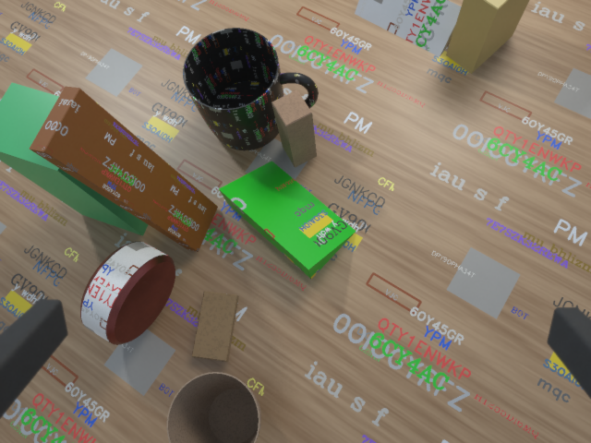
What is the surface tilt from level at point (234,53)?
88 deg
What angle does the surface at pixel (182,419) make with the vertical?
8 deg
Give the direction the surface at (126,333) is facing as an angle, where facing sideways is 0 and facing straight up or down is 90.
0 deg
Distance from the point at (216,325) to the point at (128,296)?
9 centimeters
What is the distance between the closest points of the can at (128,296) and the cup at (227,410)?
7 centimeters
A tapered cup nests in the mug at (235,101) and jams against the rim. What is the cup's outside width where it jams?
8 centimeters
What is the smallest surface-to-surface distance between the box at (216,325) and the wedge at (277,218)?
6 centimeters
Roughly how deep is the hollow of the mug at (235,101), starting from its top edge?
8 centimeters
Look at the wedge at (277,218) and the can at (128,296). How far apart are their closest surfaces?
7 centimeters
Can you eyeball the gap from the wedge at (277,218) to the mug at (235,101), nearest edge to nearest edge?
2 centimeters
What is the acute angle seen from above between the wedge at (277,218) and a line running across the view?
43 deg
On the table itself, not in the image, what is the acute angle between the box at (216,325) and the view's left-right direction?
83 deg
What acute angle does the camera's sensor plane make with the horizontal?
20 deg
